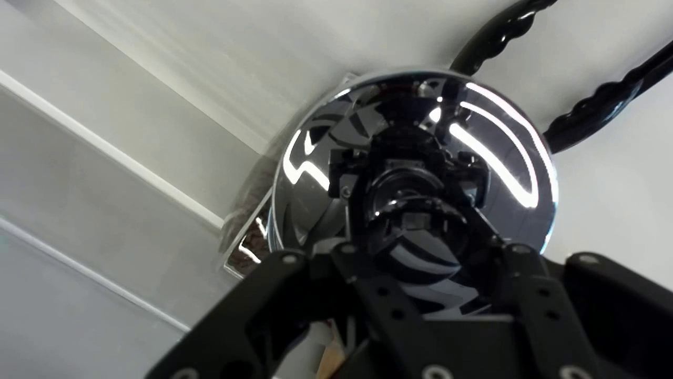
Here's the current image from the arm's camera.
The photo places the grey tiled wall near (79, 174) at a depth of 14 in.
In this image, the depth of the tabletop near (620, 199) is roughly 14 in.
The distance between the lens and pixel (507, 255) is 5 in.
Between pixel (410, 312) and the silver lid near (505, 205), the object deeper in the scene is the silver lid near (505, 205).
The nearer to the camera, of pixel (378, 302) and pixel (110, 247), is pixel (378, 302).
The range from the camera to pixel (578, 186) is 14 in.
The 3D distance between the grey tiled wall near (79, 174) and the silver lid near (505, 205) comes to 14 in.
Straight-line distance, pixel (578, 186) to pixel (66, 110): 19 in.
